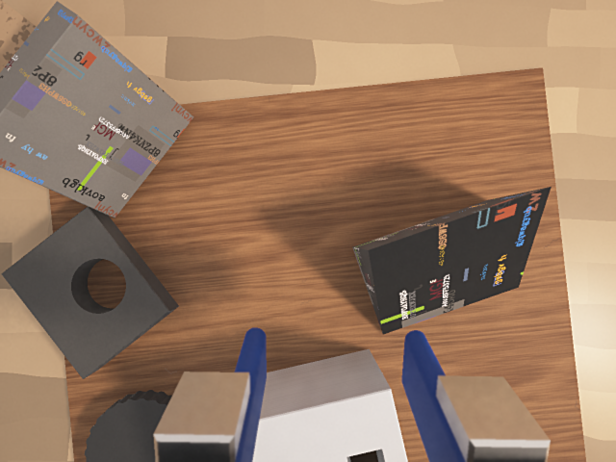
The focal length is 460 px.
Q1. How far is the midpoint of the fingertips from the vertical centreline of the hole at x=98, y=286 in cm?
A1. 11.8 cm

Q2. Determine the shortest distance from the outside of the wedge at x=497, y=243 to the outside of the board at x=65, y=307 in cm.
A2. 10.0 cm

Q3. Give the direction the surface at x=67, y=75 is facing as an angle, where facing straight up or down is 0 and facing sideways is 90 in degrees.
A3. 62°

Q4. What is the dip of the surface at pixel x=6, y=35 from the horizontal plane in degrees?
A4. 0°

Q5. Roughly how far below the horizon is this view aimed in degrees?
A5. 89°

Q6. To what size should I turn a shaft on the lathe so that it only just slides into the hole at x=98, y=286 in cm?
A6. 2.8 cm

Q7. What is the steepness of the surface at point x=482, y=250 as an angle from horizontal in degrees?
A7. 53°

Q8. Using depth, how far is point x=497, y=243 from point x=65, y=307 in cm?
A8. 21.4 cm

